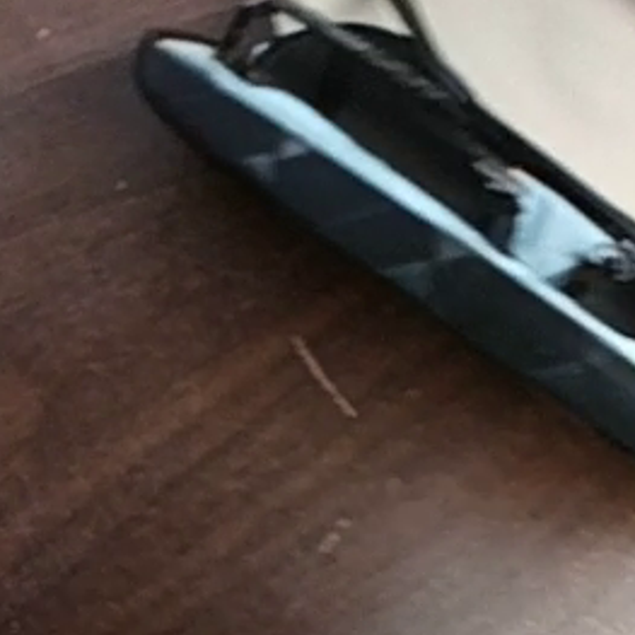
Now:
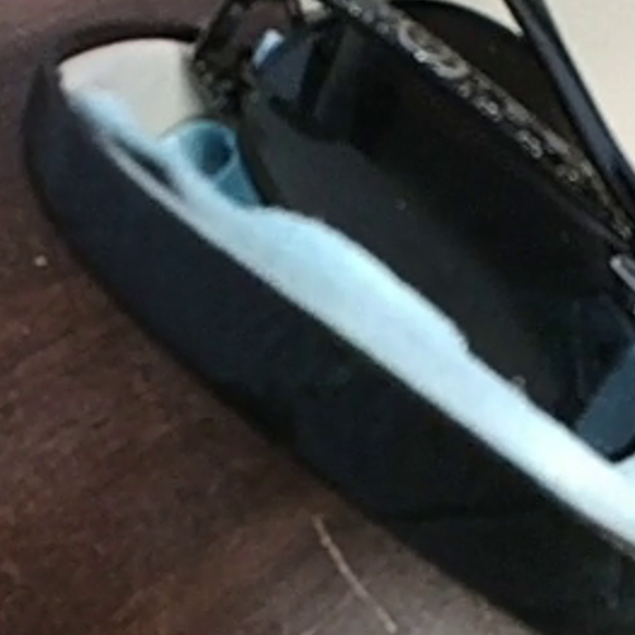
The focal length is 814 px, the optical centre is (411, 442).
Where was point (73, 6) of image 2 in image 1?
[136, 40]
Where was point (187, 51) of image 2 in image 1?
[214, 50]
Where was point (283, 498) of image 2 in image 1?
[275, 325]
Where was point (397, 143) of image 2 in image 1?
[332, 93]
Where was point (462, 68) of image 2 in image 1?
[363, 45]
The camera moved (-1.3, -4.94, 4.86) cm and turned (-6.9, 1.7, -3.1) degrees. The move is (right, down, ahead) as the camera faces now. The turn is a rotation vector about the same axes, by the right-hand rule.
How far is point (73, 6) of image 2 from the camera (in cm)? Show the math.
Same point in image 1: (136, 40)
Lens distortion: too large to triangulate
Depth by eye ≈ 9.4 cm
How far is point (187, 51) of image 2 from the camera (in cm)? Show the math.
Same point in image 1: (214, 50)
Lens distortion: too large to triangulate
Depth by eye ≈ 7.7 cm
